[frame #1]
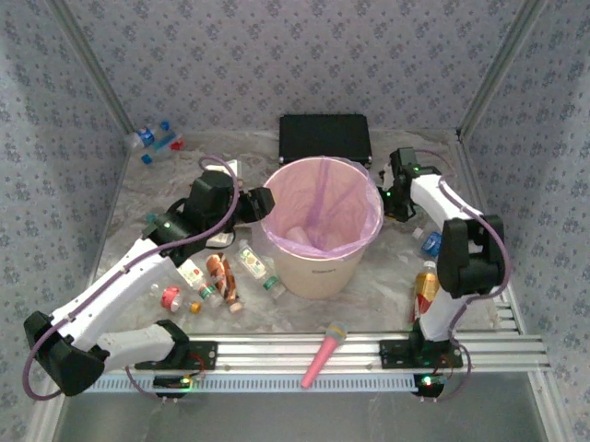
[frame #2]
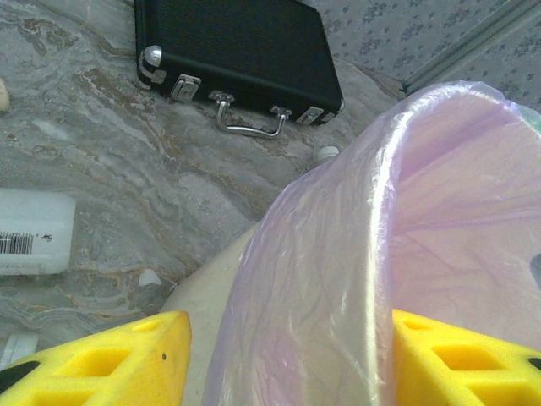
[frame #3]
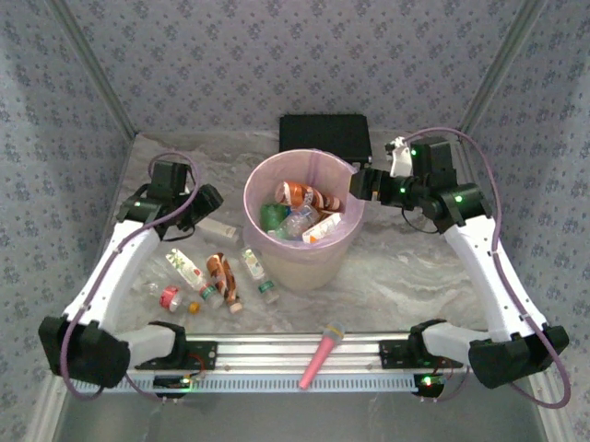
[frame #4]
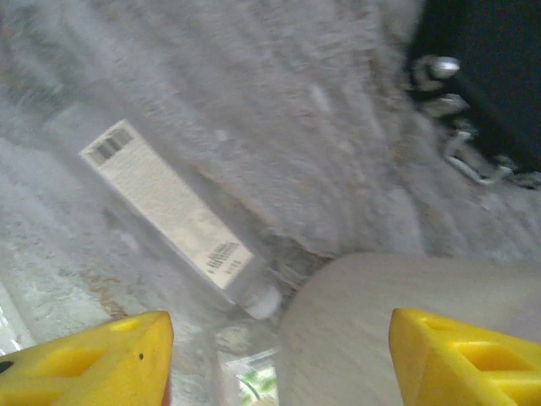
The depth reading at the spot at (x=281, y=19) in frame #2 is 50 cm.
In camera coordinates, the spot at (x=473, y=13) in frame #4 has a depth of 35 cm.
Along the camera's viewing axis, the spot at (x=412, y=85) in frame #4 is 37 cm out.
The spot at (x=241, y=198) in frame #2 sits 43 cm from the camera.
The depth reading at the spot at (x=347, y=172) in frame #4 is 35 cm.
